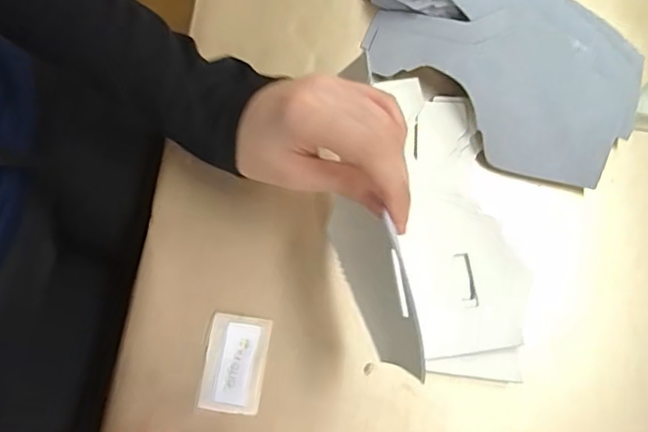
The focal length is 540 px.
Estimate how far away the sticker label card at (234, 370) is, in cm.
33.2
